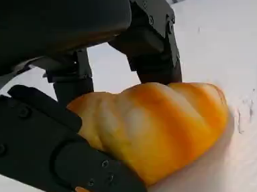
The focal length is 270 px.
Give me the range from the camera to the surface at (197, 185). That's 12.0 cm.
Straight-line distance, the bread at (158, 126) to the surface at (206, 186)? approx 3.5 cm
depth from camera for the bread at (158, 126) Roughly 11.3 cm.
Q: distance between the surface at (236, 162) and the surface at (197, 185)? approx 2.1 cm
